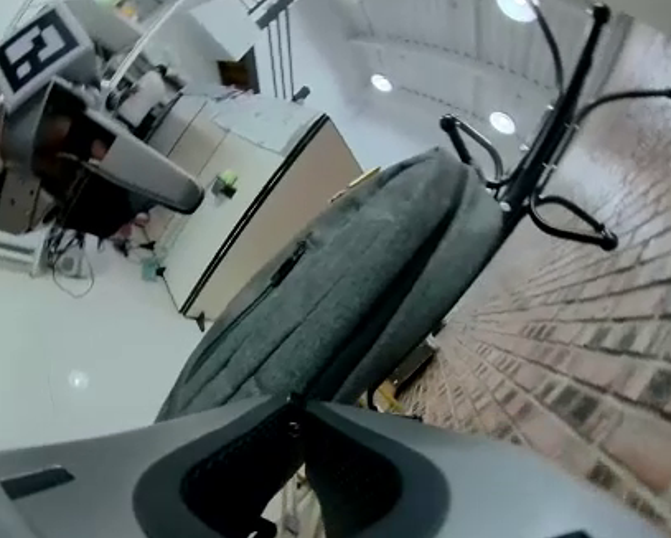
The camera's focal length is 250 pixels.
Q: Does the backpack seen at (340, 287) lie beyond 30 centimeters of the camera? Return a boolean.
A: false
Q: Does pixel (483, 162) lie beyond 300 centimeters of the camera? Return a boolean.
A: true
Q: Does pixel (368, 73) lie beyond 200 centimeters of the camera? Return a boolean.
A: true
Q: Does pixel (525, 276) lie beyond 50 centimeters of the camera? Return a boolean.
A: true
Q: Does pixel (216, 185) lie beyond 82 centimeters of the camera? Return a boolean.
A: true
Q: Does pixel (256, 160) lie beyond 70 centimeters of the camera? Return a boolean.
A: true
